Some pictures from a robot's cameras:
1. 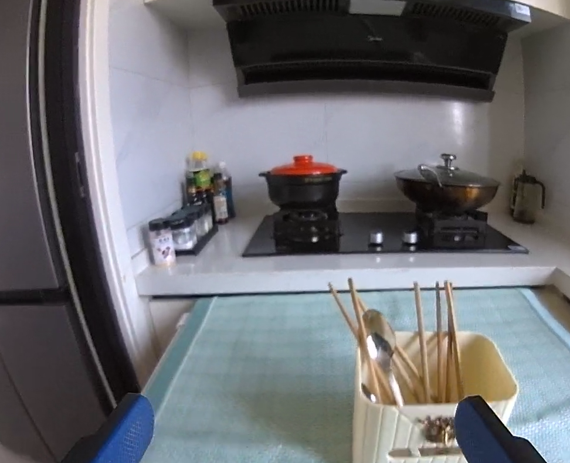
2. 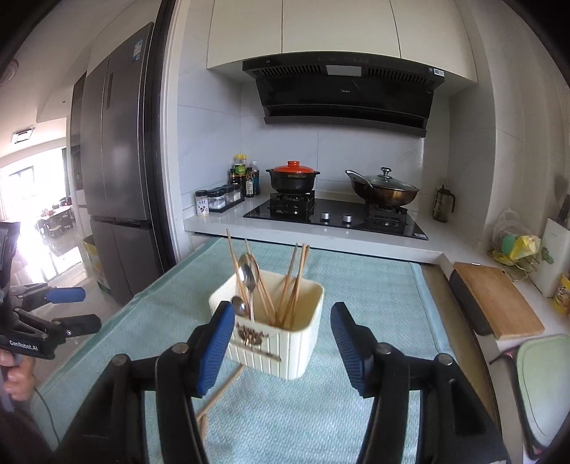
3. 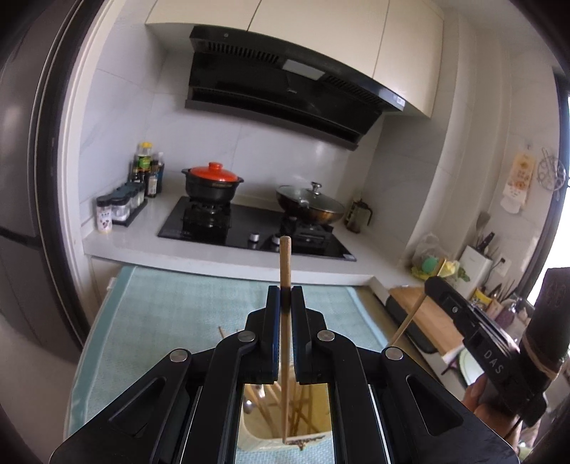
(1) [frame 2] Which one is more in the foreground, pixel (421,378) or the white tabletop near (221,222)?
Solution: pixel (421,378)
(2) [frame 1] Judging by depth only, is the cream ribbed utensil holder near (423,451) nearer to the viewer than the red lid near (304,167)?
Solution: yes
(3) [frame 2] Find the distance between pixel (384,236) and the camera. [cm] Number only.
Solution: 73
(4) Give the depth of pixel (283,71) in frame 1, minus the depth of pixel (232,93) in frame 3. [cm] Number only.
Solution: 34
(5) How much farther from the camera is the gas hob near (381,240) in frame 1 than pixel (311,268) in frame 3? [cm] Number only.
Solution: 16
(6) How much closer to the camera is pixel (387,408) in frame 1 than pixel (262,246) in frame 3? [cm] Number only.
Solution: 49
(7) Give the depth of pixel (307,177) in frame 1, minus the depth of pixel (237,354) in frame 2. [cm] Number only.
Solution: 62
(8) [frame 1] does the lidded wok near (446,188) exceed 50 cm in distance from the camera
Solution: yes
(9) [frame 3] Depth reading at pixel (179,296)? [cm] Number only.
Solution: 51
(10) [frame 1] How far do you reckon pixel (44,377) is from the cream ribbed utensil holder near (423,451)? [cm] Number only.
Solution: 107
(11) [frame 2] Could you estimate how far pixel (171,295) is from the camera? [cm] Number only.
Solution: 51
